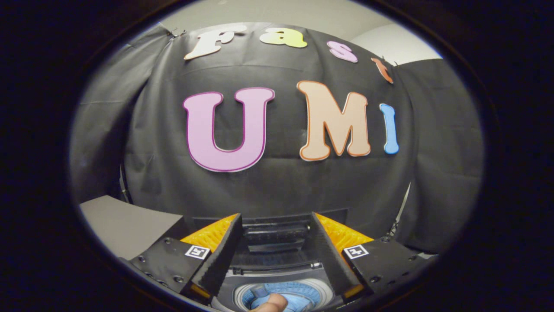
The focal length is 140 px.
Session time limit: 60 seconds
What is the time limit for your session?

60 seconds

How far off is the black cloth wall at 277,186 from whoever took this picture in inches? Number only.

17.2

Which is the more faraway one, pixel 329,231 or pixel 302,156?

pixel 302,156

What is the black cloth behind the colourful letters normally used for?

It is normally used as a backdrop or to cover what is behind it.

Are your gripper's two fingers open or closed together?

The two fingers are open, with a gap between them.

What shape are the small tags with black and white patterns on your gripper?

The small patterned tags are square.

